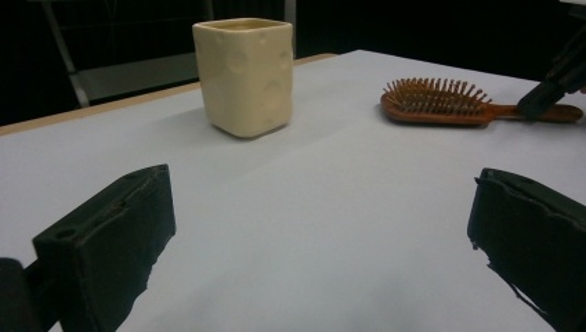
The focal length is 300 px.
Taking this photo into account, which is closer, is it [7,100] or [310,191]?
[310,191]

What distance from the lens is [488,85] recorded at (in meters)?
0.494

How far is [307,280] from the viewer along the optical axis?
0.588 ft

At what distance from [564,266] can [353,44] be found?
1377mm

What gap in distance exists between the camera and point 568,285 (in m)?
0.064

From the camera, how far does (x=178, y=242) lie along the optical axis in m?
0.204

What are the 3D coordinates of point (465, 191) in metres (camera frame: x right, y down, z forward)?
(0.145, 0.021, 0.252)

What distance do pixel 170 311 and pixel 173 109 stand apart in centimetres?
30.5

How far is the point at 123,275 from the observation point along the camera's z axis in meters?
0.070

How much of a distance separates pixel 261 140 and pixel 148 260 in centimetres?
25.6

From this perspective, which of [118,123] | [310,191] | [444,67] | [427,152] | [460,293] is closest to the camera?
[460,293]

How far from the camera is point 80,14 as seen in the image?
4.582ft

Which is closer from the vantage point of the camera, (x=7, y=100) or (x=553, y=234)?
(x=553, y=234)

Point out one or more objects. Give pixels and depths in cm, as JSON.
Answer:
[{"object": "cup", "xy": [243, 75], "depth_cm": 28.6}]

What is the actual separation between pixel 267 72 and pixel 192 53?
67.82 inches

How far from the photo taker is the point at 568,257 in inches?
2.50

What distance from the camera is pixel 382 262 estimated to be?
190 millimetres

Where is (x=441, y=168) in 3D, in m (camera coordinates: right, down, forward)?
(0.141, 0.002, 0.284)
